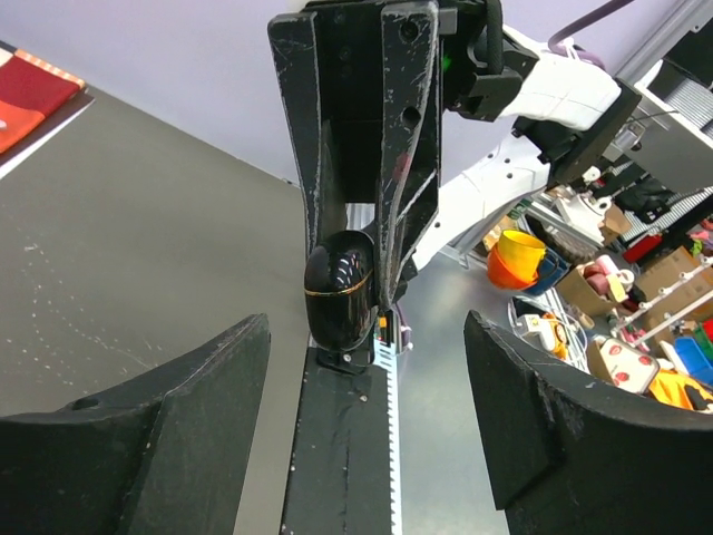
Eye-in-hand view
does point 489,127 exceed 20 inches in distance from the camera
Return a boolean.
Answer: true
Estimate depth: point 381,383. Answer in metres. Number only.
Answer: 0.558
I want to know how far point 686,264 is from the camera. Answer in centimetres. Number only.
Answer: 326.2
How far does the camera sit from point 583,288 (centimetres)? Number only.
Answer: 281.8
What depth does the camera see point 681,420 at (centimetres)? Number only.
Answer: 6.2
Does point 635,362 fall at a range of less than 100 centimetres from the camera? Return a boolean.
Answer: false
